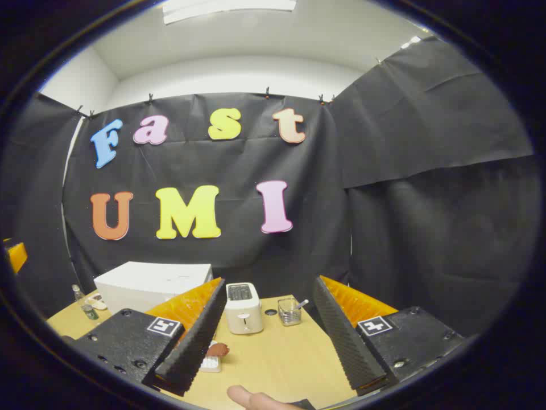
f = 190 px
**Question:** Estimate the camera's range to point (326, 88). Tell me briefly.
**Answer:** Roughly 120.2 cm from the viewpoint.

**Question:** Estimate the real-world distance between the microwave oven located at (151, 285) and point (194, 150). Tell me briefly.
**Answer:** The distance is about 79.2 cm.

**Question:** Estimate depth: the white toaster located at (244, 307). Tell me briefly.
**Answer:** Looks like 49.1 cm.

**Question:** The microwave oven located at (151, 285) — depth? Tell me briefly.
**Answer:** Looks like 43.5 cm.

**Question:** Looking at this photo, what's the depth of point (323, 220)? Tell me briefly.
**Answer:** It's about 103.0 cm away.

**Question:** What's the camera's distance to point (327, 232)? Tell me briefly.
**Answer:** Close to 102.5 cm.

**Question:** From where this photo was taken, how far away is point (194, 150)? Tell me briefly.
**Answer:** About 90.6 cm.

